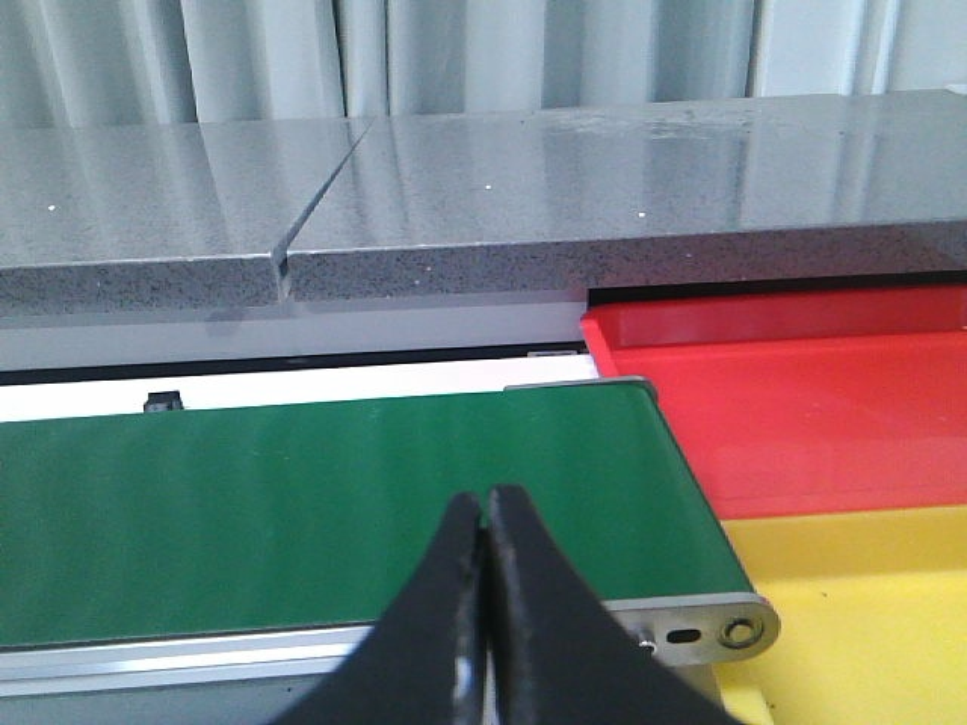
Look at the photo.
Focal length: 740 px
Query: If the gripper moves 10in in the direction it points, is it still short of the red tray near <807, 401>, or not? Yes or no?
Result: Yes.
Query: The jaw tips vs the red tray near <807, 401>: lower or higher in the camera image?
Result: Lower.
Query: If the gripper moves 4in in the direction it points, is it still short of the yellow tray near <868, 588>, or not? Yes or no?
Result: Yes.
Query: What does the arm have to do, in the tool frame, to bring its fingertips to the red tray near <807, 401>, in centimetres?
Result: Right: 20.9cm, down: 13.0cm, forward: 33.5cm.
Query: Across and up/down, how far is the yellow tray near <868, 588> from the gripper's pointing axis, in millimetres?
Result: Right: 169mm, down: 144mm.
